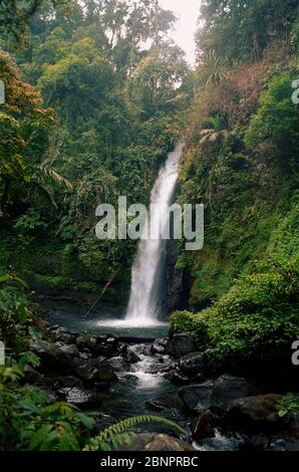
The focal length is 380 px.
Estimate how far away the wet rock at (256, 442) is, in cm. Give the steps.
Edges: (240, 444), (269, 444)
Actual span ≈ 36.9 cm
Span in pixels = 269 - 240 = 29 px
Distance from the camera = focal length × actual span / span in pixels = 380 × 36.9 / 29 = 483.5 cm
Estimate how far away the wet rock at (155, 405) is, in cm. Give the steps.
Edges: (145, 404), (165, 407)
Actual span ≈ 34.5 cm
Span in pixels = √((165 - 145)² + (407 - 404)²) = 20 px
Distance from the camera = focal length × actual span / span in pixels = 380 × 34.5 / 20 = 655.5 cm
